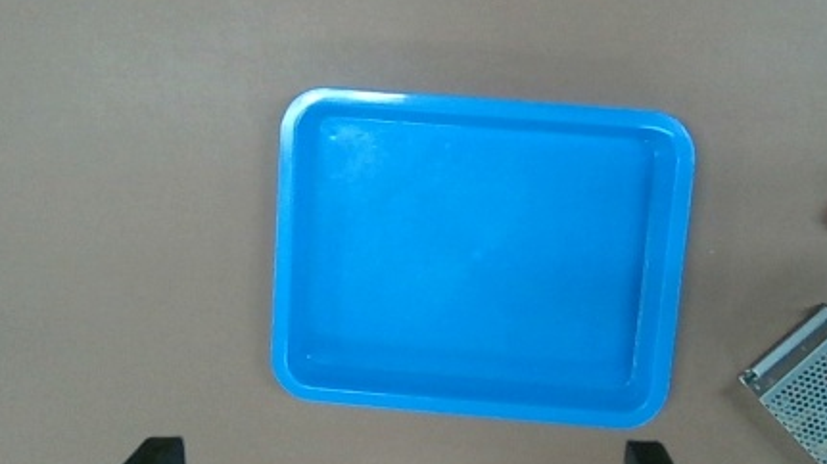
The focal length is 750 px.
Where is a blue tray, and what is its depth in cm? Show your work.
Location: (480, 252)
Edges: (277, 243), (681, 272)
Apparent span = √((681 − 277)² + (272 − 243)²) = 405 px
Real span ≈ 33.1 cm
Depth = focal length × real span ÷ apparent span = 750 × 33.1 ÷ 405 = 61.3 cm
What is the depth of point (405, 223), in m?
0.633
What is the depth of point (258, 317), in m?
0.648
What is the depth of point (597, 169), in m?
0.622
